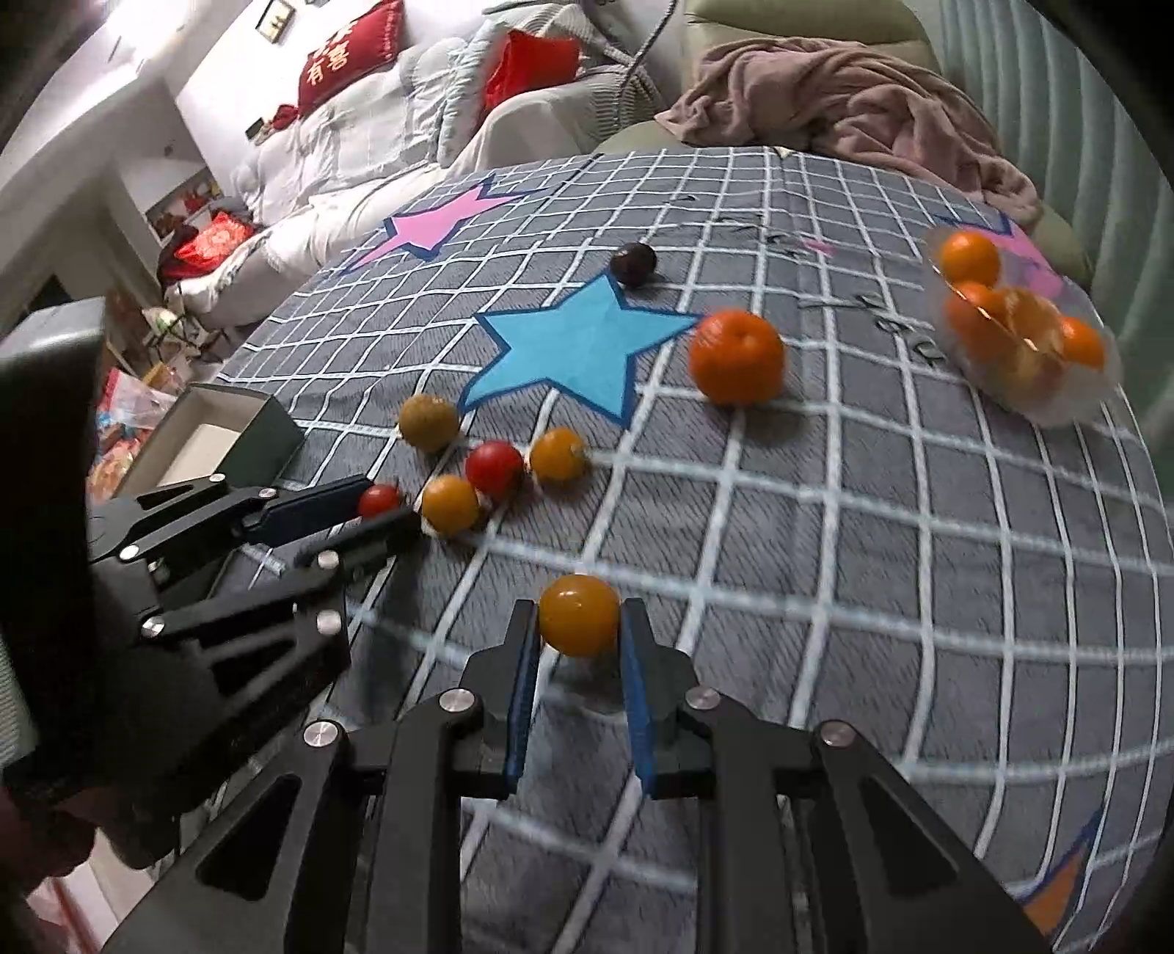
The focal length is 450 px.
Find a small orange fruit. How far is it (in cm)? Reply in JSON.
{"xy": [577, 607], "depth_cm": 11.0}
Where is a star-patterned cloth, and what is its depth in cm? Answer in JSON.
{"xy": [580, 346], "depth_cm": 21.1}
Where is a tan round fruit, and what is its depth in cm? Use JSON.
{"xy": [430, 425], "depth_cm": 18.1}
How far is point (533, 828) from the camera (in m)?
0.104
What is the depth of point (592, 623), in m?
0.109
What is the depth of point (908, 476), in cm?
13.4
